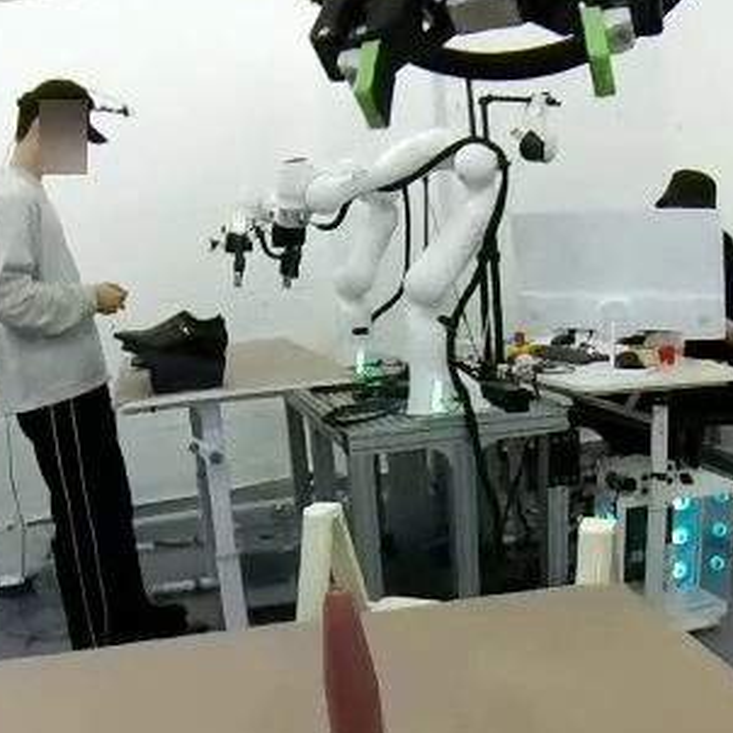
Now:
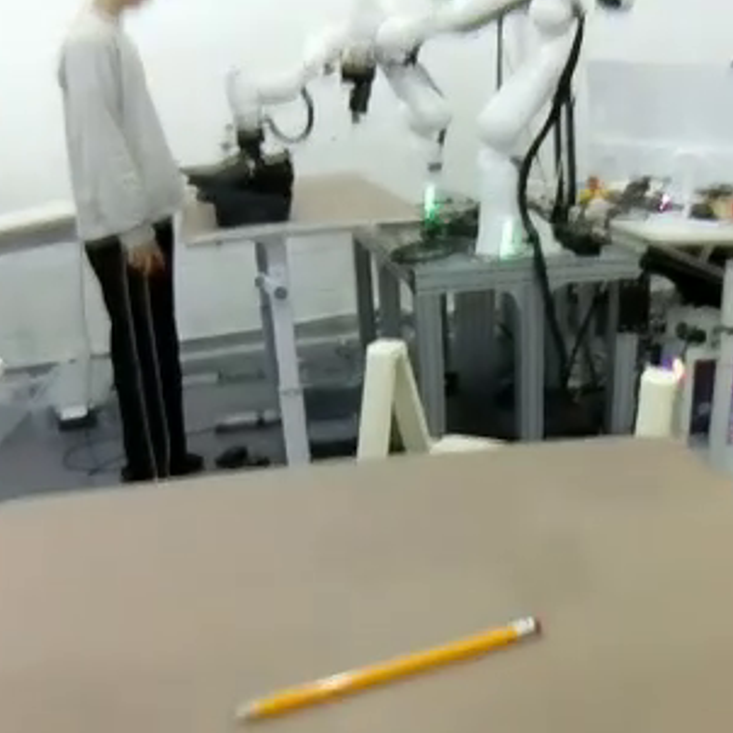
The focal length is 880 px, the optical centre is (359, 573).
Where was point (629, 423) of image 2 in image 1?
[567, 574]
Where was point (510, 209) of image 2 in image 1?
[439, 369]
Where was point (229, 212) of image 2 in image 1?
[163, 378]
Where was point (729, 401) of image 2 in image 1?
[662, 547]
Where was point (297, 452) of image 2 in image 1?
[235, 617]
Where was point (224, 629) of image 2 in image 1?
out of view
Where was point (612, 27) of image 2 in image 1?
[536, 178]
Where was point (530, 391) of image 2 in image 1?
[465, 549]
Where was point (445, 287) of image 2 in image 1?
[378, 448]
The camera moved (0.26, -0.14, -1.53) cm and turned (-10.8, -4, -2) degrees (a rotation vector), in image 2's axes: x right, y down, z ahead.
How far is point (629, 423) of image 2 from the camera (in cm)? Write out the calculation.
Match in image 1: (567, 574)
Lens distortion: too large to triangulate
Depth by eye: about 240.5 cm
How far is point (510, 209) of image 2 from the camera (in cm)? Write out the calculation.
Match in image 1: (439, 369)
Lens distortion: too large to triangulate
Depth by eye: about 206.9 cm
